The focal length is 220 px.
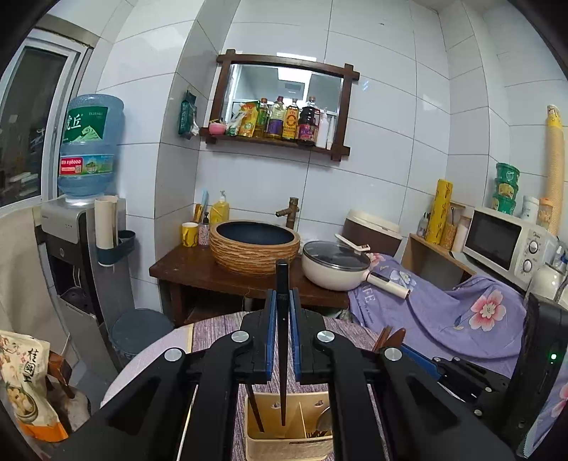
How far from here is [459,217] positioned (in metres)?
0.880

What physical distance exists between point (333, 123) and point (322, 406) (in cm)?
115.5

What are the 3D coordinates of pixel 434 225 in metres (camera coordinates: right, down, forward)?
(0.831, -0.074, 0.993)

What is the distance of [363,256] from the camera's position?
86.4cm

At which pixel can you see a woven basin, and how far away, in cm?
[254,246], 74.8 cm

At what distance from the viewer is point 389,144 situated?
103.7 cm

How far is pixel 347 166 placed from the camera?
1.081 meters

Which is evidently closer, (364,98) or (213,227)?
(213,227)

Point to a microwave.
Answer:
(508,241)

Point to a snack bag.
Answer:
(27, 387)

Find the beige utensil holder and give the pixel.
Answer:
[289, 443]

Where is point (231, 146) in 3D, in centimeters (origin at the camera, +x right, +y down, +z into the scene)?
(-27.2, -48.0, 105.1)

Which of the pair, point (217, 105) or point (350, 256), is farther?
point (217, 105)

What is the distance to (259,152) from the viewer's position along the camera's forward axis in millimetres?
1062

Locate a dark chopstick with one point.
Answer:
[282,340]

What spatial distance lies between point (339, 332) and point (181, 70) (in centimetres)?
111.2

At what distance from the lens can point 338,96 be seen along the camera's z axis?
3.200ft

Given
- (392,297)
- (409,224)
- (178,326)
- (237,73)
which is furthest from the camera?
(409,224)

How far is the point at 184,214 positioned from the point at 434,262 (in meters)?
1.440

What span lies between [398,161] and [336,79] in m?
0.582

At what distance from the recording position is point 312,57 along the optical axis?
0.891 metres

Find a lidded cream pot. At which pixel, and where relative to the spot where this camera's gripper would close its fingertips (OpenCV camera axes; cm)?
(336,264), offset (18.7, 5.9, 63.3)

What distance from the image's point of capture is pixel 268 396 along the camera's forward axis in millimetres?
219
